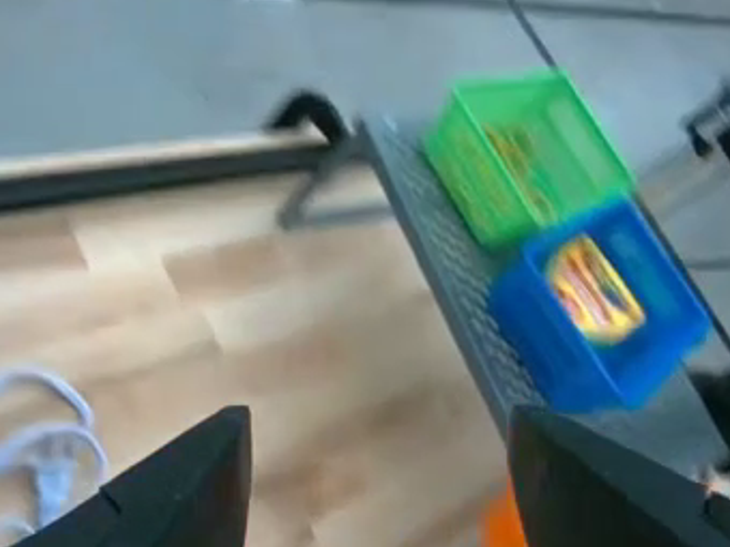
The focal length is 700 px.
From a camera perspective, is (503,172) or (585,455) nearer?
(585,455)

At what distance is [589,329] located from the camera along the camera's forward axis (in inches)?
18.60

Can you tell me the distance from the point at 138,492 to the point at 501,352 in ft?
1.319

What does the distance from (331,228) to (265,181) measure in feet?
0.236

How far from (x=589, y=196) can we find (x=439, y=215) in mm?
155

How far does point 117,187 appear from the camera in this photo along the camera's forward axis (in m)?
0.502

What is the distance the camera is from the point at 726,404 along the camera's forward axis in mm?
570

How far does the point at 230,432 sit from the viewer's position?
3.57 inches

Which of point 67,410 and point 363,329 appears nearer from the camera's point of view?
point 67,410

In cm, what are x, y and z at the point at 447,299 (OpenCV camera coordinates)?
(5.3, 1.7, 46.0)

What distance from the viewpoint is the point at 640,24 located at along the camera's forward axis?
400.0cm

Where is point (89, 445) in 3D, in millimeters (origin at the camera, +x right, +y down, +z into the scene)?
(-167, 104, 404)

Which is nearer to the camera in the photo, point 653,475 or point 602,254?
point 653,475

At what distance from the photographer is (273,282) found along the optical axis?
21.91 inches

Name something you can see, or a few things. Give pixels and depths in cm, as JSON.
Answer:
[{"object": "yellow-green crayon box", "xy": [595, 284], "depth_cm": 50.6}]

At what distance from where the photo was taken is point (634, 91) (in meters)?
3.508

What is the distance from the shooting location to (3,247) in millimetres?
441

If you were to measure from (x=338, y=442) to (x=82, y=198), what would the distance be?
0.847 ft
